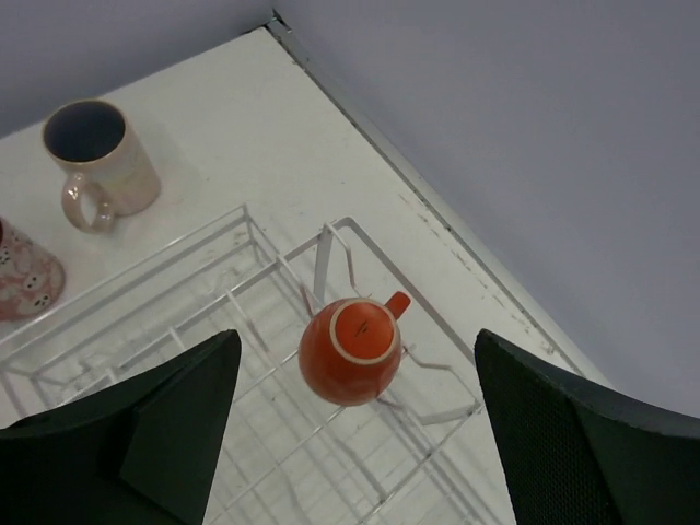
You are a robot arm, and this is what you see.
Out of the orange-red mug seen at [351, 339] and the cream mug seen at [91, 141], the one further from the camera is the cream mug.
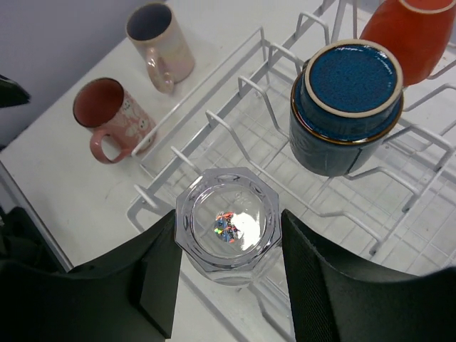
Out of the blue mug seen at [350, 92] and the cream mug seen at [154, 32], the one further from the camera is the cream mug.
